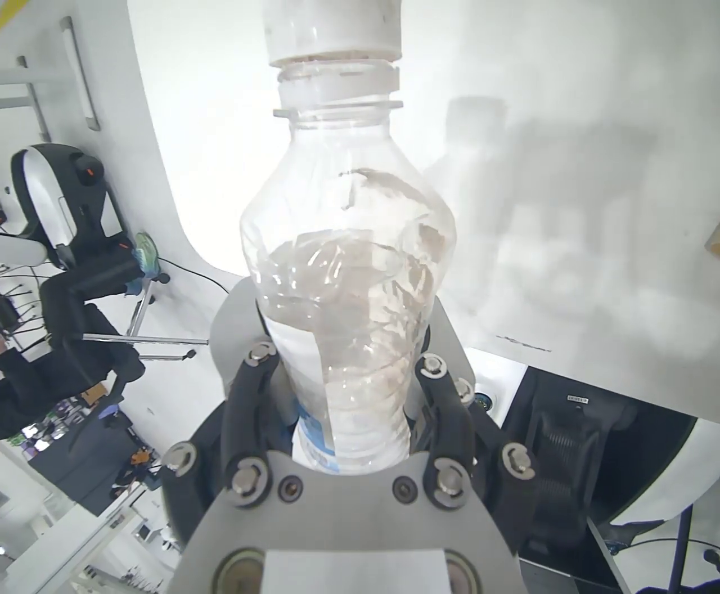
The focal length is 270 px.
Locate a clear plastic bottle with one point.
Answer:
[342,241]

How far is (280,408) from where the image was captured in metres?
0.09

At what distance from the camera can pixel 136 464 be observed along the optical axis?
14.746ft

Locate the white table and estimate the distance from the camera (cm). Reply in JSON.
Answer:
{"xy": [562, 169], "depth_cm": 13.6}

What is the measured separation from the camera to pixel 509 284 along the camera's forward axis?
0.18 m

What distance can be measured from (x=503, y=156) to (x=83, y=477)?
6454 millimetres

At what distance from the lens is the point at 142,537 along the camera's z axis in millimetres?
4120

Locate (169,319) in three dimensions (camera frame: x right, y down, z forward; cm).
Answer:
(-123.7, 14.2, 179.2)

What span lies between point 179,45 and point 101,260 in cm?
167.4

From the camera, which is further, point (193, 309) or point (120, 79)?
point (193, 309)

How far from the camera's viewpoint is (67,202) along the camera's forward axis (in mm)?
1186

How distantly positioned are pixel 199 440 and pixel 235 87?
0.24m

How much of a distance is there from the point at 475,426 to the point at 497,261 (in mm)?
127

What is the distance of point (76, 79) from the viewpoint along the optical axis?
1066 millimetres

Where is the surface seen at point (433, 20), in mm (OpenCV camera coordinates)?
(43, -143, 128)

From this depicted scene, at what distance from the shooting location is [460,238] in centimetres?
17.6

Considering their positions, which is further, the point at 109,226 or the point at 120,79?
the point at 109,226

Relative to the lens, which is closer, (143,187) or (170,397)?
(143,187)

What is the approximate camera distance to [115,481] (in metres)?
4.31
